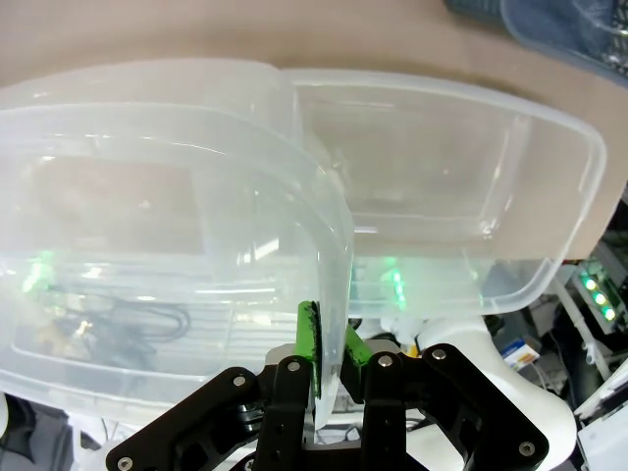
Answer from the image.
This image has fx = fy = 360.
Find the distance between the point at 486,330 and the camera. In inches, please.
about 17.9 inches
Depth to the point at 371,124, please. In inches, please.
about 12.2 inches
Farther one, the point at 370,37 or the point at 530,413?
the point at 530,413
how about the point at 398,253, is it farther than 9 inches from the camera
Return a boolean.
true
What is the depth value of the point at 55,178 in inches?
about 11.4 inches
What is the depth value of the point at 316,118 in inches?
about 12.0 inches
